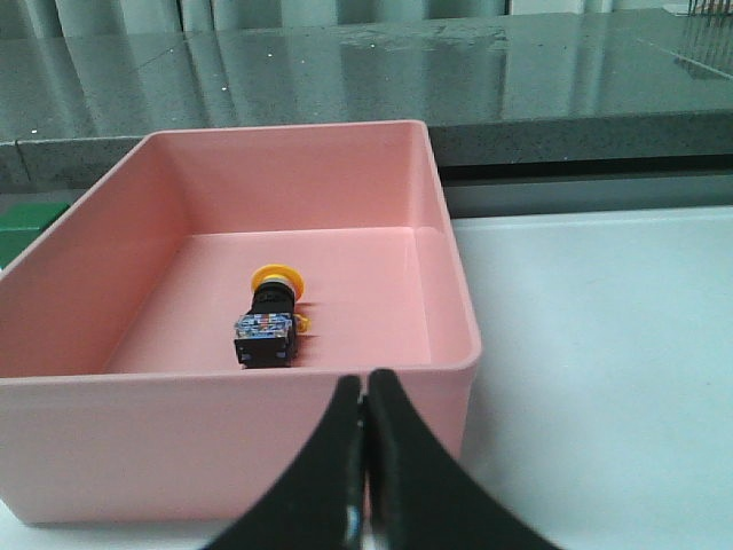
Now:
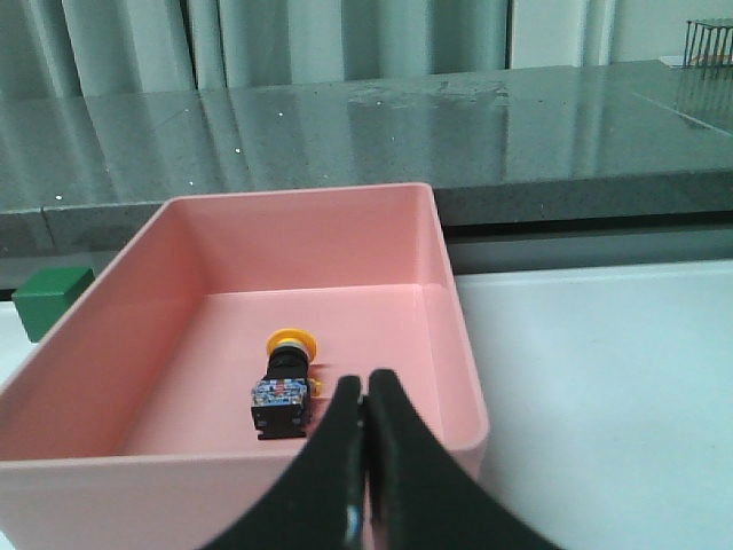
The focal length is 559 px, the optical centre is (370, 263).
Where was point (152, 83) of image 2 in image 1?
[137, 25]
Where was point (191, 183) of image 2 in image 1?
[174, 119]
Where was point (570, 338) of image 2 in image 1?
[565, 280]
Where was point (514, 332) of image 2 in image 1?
[508, 274]
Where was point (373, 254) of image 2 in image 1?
[364, 195]
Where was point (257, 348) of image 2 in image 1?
[242, 288]
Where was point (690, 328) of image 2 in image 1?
[687, 271]
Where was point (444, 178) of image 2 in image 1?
[440, 116]
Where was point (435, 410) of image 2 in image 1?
[425, 348]
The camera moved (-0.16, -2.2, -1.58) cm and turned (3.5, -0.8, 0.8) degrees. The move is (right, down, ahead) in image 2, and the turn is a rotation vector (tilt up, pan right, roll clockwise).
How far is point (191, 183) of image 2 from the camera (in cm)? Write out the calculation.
Same point in image 1: (174, 119)
Lens distortion: small
Without the rotation = (174, 119) rotated by (-3.5, 0.8, -0.8) degrees = (184, 158)
Shift in y = 158 - 183 = -25 px
Pixels from centre = 158 - 263 = -105 px
Depth = (focal length * move down - pixels from centre * move ahead) / shift = (559 * (-2.2) - (-105) * (-1.58)) / (-25) = (-1229.8 - 165.9) / (-25) = -1395.7 / (-25) = 55.8 cm
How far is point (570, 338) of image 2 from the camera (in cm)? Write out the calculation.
Same point in image 1: (565, 280)
Lens distortion: small
Without the rotation = (565, 280) rotated by (-3.5, 0.8, -0.8) degrees = (575, 312)
Shift in y = 312 - 338 = -26 px
Pixels from centre = 312 - 263 = 49 px
Depth = (focal length * move down - pixels from centre * move ahead) / shift = (559 * (-2.2) - 49 * (-1.58)) / (-26) = (-1229.8 - (-77.42)) / (-26) = -1152.38 / (-26) = 44.3 cm
